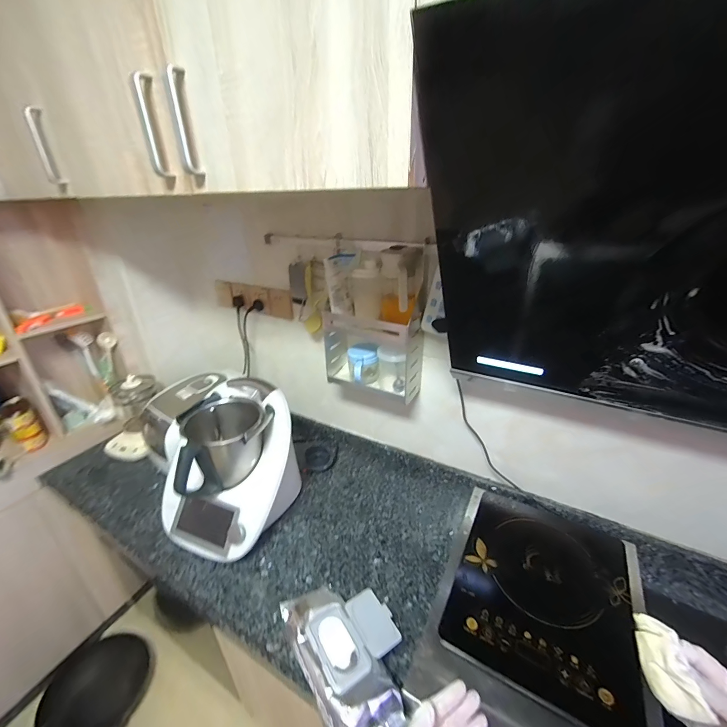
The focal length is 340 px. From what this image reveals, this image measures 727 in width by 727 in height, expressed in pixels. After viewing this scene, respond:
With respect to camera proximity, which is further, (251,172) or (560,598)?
(560,598)

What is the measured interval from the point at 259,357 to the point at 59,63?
2.595ft

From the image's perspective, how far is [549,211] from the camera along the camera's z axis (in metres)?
1.02

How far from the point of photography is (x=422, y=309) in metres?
0.79

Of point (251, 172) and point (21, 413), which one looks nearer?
point (251, 172)

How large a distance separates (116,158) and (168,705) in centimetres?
162.6

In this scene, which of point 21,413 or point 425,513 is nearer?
point 425,513

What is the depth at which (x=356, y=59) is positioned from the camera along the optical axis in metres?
0.37

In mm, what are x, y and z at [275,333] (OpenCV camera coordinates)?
(-287, -97, 1119)

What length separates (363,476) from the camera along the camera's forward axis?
101.6cm

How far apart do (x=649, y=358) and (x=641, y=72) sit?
0.51m

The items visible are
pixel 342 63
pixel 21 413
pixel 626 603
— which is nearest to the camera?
pixel 342 63

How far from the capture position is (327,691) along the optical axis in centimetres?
52.6

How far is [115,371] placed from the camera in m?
1.23

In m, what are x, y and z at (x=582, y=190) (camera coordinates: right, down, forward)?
(0.563, -0.445, 0.883)

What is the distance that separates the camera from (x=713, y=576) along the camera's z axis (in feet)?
2.40

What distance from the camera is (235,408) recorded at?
85.3cm

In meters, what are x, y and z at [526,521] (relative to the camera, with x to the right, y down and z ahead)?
(0.340, 0.329, 0.717)

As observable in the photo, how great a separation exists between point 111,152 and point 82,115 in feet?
0.27

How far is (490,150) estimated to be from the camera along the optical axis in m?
1.08

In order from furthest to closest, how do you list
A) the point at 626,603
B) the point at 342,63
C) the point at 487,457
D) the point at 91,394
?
the point at 91,394, the point at 487,457, the point at 626,603, the point at 342,63

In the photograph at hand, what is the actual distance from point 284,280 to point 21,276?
32.50 inches

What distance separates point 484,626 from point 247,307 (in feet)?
3.35
